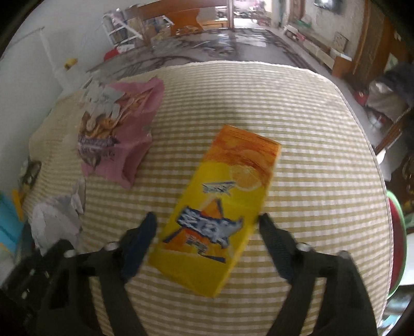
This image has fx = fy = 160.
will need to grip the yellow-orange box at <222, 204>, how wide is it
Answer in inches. 2.3 inches
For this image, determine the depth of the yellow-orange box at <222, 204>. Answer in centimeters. 11.2 centimeters
